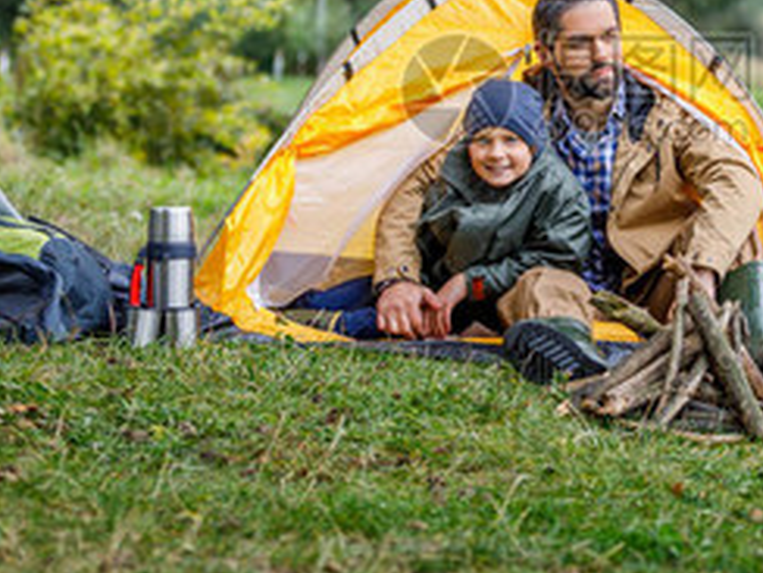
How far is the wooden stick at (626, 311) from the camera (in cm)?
461.5
